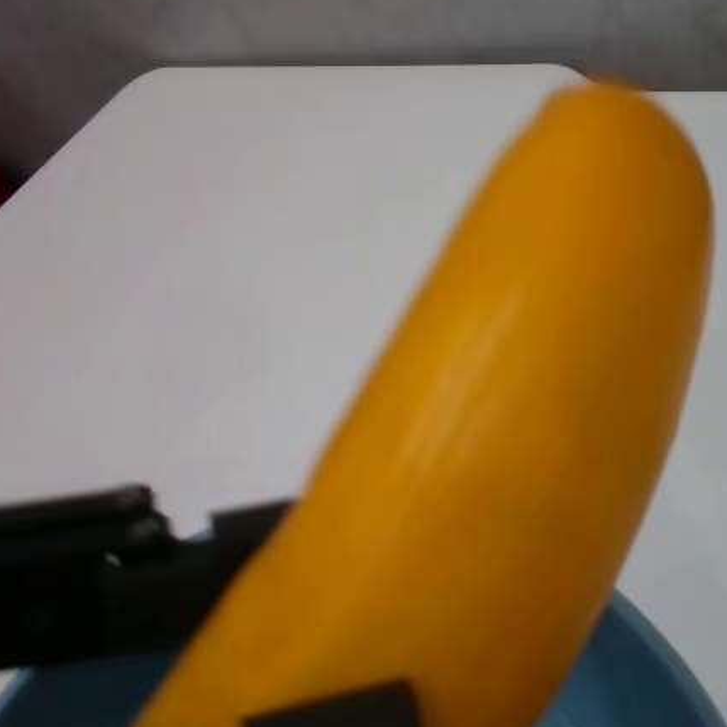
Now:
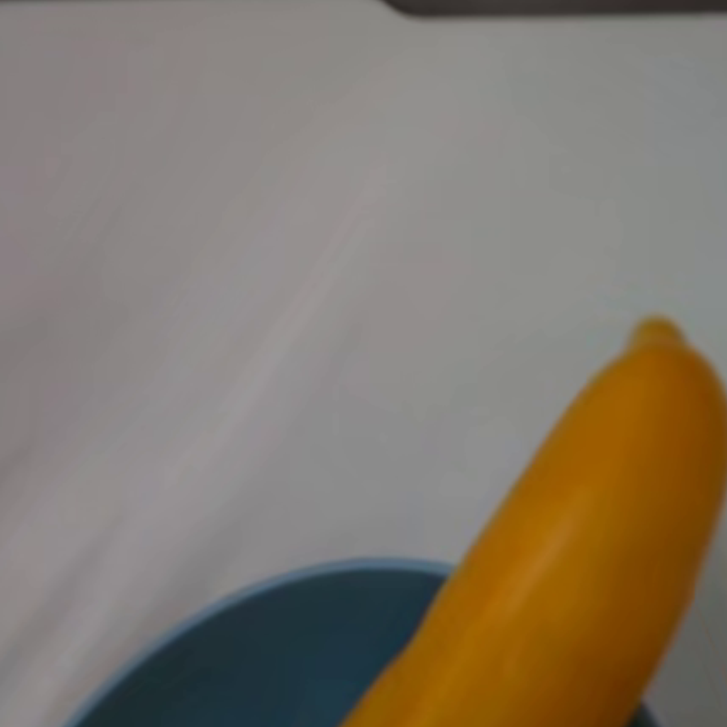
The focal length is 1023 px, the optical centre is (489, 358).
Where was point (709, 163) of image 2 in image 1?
out of view
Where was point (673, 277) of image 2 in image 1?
out of view
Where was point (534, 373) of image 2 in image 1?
out of view
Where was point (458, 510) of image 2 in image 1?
[688, 593]
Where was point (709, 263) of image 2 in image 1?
out of view
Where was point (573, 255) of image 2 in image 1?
out of view
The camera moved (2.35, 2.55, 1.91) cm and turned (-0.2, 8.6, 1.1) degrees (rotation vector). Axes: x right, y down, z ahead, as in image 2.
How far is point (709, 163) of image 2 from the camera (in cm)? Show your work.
Same point in image 1: out of view, so can't triangulate
Estimated depth ≈ 36.8 cm
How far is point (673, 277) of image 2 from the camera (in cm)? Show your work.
Same point in image 1: out of view, so can't triangulate
Estimated depth ≈ 34.0 cm
